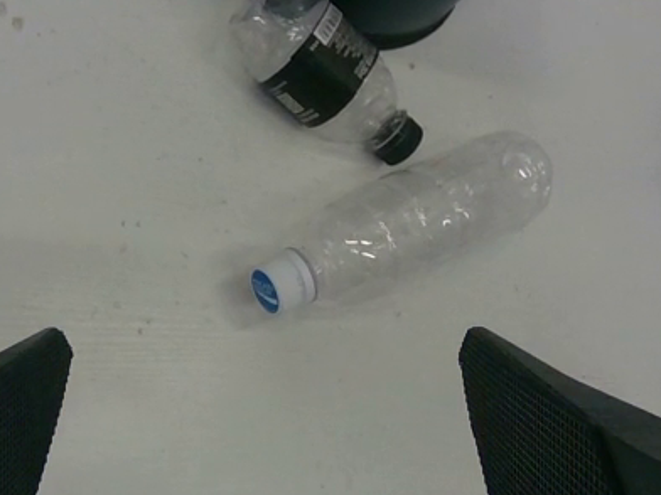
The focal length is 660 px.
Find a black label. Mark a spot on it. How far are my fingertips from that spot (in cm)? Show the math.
Where the fingertips would meet: at (256, 374), depth ≈ 14.8 cm
Black label: at (327, 68), depth ≈ 36.4 cm
Forward = object depth − fingertip depth = 36.4 − 14.8 = 21.6 cm
Right of the fingertips ≈ 2.8 cm
Down from the fingertips ≈ -13.4 cm
Total distance = √(forward² + right² + down²) = √(21.6² + 2.8² + (-13.4)²) = 25.6 cm
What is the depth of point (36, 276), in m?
0.33
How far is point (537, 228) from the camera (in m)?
0.48
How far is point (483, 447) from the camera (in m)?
0.13
